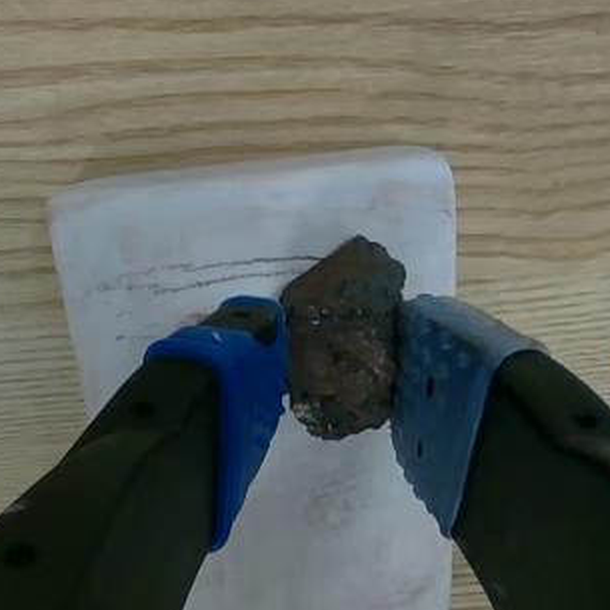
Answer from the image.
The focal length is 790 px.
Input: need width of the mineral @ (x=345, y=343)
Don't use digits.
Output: Nineteen millimetres.
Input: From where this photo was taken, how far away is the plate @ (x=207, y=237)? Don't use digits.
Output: One hundred twenty-two millimetres.
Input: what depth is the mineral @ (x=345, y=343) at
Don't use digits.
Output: One hundred thirty-eight millimetres.
